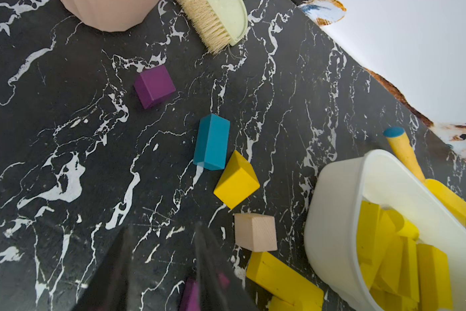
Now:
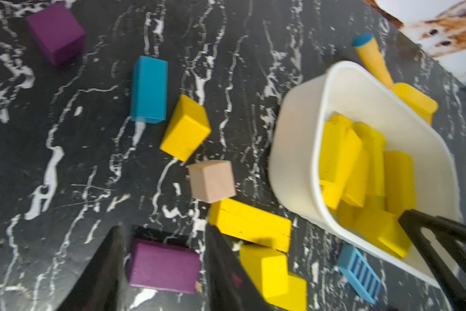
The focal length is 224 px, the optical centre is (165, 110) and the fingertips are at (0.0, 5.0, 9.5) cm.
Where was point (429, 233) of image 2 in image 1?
out of view
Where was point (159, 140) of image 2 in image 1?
[213, 185]
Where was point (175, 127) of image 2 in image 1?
[229, 178]
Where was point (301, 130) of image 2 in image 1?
[339, 204]
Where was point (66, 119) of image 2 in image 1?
[146, 152]
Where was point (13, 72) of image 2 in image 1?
[116, 108]
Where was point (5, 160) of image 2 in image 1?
[100, 175]
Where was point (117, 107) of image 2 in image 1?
[184, 150]
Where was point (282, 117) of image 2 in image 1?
[318, 189]
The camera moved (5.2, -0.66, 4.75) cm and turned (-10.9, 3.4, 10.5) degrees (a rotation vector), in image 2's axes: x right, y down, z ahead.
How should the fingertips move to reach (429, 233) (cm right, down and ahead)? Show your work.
Same point in image 1: out of view, so can't triangulate
Estimated depth ≈ 19.4 cm
Right of the camera ≈ 22.9 cm
Down from the camera ≈ 10.0 cm
Offset = (right, down, depth) − fingertips = (22.9, 10.0, 19.4) − (0.0, 5.0, 9.5) = (22.9, 5.0, 9.9) cm
Between the fingers? no
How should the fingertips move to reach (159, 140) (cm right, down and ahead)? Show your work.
Same point in image 1: (213, 185)
Lens distortion: small
Without the rotation = (213, 185) rotated by (10.9, -3.4, -10.5) degrees = (206, 131)
Parallax in x = 206 − 159 = 47 px
Pixels from centre = 206 − 165 = 41 px
Depth = (focal length × move right − pixels from centre × move ahead) ÷ parallax = (224 × 5.2 − 41 × 4.75) ÷ 47 = (1164.8 − 194.75) ÷ 47 = 970.05 ÷ 47 = 20.6 cm
Right of the camera ≈ -0.6 cm
Down from the camera ≈ 2.5 cm
Offset = (right, down, depth) − fingertips = (-0.6, 2.5, 20.6) − (0.0, 5.0, 9.5) = (-0.6, -2.5, 11.1) cm
Between the fingers? no
